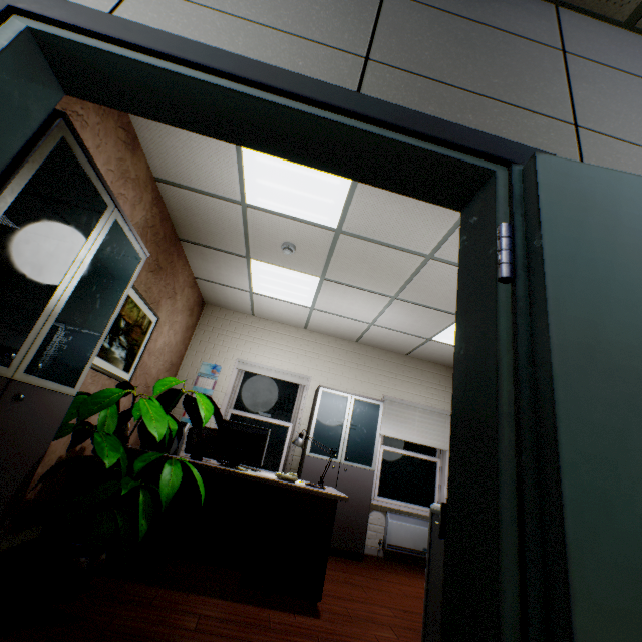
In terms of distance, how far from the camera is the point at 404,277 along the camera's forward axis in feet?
12.6

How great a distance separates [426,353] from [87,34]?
577 centimetres

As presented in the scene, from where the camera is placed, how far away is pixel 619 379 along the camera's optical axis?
0.68 m

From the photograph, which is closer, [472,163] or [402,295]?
[472,163]

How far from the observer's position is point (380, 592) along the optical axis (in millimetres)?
3410

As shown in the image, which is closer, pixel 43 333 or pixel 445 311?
pixel 43 333

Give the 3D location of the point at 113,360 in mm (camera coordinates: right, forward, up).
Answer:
(-2133, 3305, -408)

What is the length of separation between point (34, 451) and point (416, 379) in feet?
18.1

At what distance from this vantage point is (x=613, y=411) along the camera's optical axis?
25.8 inches

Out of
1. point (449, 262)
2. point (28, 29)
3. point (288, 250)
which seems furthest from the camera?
point (288, 250)

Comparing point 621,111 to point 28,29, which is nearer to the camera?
point 28,29

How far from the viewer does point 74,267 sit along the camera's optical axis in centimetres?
166

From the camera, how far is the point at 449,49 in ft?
4.10

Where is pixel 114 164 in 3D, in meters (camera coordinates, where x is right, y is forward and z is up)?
(-1.65, 2.57, 1.26)

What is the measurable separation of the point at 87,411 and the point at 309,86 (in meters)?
2.28

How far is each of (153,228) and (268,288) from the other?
1.80 metres

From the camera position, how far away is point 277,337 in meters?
5.93

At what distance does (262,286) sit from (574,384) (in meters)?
4.44

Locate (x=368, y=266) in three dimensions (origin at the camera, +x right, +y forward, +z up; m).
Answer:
(0.56, 3.78, 0.64)

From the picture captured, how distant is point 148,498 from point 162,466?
0.65 metres

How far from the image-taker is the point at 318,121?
3.31 feet

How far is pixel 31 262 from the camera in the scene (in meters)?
1.41

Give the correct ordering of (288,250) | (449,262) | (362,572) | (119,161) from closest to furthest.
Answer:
(119,161) < (449,262) < (288,250) < (362,572)
